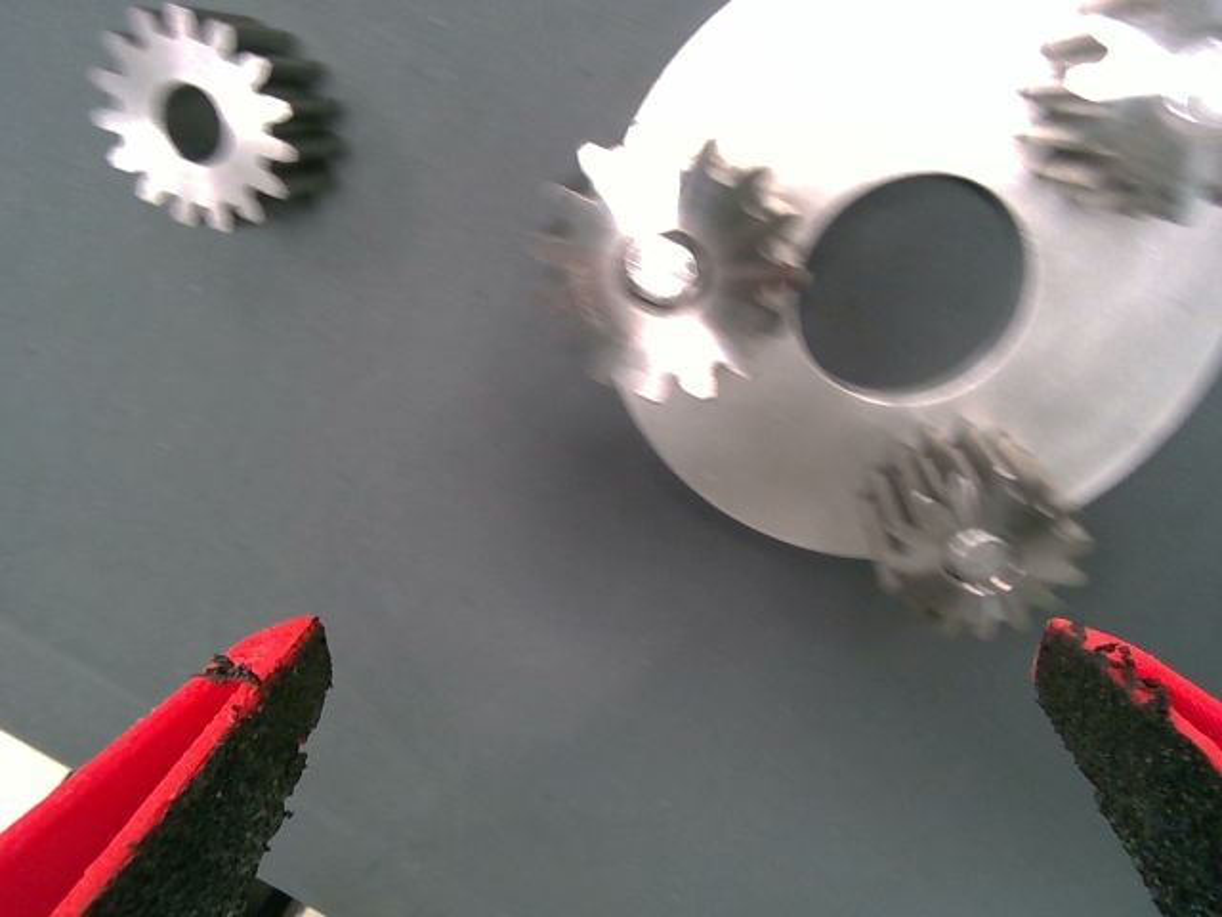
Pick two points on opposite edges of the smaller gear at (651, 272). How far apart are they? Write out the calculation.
Real span ≈ 4.2 cm
Edge pixels: (564, 275), (801, 268)
Span in pixels = sqrt((801 - 564)^2 + (275 - 268)^2) = 237 px
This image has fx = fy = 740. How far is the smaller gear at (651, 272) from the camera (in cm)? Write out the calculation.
Distance = focal length * real span / span in pixels = 740 * 4.2 / 237 = 13.1 cm
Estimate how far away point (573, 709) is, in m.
0.24
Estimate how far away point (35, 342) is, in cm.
19.8
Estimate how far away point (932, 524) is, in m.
0.16
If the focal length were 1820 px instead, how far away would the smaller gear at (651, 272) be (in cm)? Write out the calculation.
Distance = focal length * real span / span in pixels = 1820 * 4.2 / 237 = 32.3 cm
